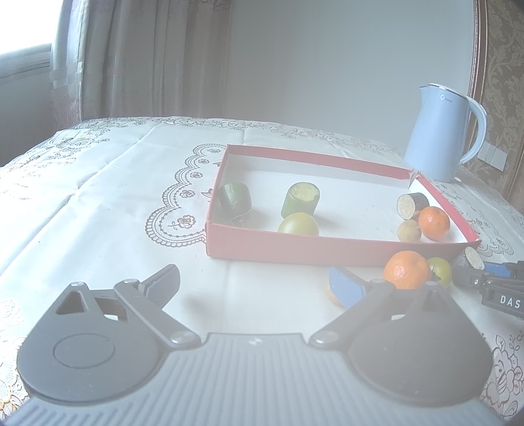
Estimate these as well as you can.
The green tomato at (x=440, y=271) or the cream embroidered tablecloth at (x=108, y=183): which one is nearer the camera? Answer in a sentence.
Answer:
I'd say the green tomato.
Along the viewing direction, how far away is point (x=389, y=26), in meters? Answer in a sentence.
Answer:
It's roughly 0.793 meters from the lens.
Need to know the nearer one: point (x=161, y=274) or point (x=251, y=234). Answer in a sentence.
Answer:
Point (x=161, y=274) is closer.
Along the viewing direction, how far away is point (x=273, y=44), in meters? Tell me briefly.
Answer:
1.050 meters.
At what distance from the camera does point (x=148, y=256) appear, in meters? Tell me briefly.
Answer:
Roughly 0.184 meters.
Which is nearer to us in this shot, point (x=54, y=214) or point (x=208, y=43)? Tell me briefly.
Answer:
Point (x=54, y=214), it seems.
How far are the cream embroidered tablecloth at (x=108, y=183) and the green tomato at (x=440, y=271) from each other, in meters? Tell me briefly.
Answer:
About 0.378 meters apart.
